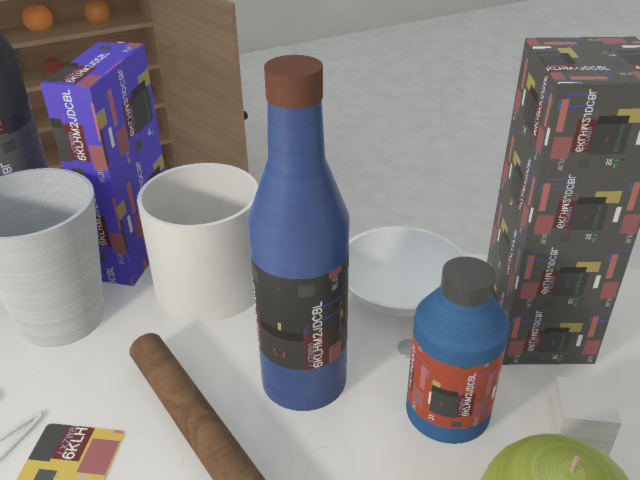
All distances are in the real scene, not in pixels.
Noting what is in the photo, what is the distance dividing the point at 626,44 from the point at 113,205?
37.0 centimetres

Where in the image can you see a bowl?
[397,267]

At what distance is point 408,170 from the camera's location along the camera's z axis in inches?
94.49

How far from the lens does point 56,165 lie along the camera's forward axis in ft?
7.10

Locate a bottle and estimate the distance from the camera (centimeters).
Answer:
[299,246], 37.5 centimeters

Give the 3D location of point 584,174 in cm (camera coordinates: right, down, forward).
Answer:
(15.4, -3.8, 39.5)

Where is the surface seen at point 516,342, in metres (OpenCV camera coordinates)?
(0.138, 0.072, 0.475)

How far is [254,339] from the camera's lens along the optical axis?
512 mm

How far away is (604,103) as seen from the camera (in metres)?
0.37

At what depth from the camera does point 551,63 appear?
38.4 centimetres

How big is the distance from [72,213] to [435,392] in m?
0.30

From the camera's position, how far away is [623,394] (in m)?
0.47

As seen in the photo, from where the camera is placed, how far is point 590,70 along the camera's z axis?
375mm

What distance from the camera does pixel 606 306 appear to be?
0.46 meters

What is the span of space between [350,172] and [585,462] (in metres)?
2.09

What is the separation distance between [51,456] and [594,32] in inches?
145.30

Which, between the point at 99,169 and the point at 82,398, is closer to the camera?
the point at 82,398

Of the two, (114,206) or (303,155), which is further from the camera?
(114,206)

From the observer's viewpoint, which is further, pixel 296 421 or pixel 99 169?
pixel 99 169
